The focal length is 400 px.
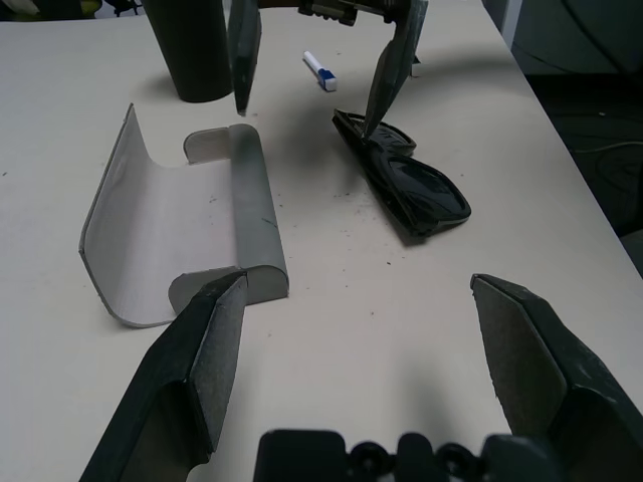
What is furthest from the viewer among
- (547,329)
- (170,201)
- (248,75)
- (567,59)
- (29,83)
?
(567,59)

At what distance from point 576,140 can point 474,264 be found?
5.649ft

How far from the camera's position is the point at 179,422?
2.99 inches

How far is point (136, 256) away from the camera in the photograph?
0.224m

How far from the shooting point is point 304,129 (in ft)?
1.086

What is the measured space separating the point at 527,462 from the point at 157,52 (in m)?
0.618

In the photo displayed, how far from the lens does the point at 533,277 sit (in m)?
0.192

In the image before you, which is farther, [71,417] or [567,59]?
[567,59]

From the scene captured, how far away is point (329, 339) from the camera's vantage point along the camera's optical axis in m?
0.178

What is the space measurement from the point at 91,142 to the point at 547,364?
0.390m

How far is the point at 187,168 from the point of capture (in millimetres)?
299

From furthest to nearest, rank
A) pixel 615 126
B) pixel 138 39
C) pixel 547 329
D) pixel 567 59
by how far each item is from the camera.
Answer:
pixel 567 59, pixel 615 126, pixel 138 39, pixel 547 329

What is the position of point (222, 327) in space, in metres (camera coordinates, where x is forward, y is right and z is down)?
(0.096, -0.025, 0.021)

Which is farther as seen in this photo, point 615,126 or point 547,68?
point 547,68

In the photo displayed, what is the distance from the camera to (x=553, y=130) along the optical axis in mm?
291

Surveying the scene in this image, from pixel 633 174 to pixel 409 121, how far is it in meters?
1.499

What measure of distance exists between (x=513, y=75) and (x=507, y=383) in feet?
1.191

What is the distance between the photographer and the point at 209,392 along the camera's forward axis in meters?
0.083

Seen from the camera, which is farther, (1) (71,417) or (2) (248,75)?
(2) (248,75)

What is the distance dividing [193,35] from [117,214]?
0.725ft

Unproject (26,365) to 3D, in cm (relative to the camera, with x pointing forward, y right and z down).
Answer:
(18.3, -14.0, 5.7)

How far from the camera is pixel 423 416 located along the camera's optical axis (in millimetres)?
149

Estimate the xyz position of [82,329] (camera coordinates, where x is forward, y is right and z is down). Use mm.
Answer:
(196, -121, 43)
